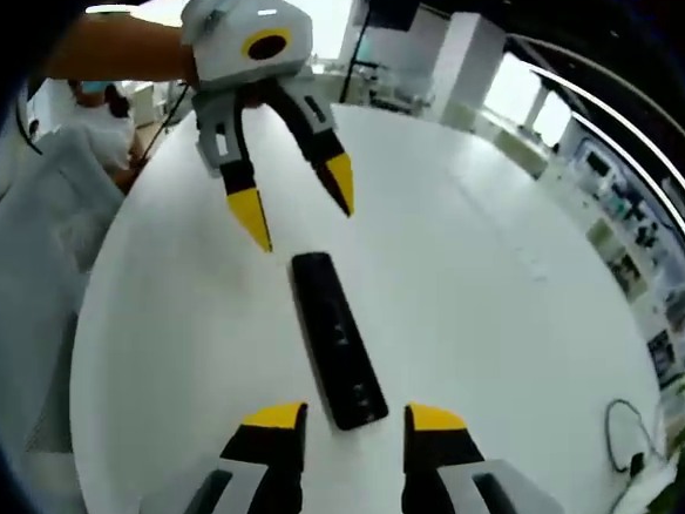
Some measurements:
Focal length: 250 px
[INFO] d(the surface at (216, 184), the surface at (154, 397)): 27.3 cm
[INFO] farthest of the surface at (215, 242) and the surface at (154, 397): The surface at (215, 242)
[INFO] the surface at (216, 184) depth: 30.4 cm
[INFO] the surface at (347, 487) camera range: 11.8 cm
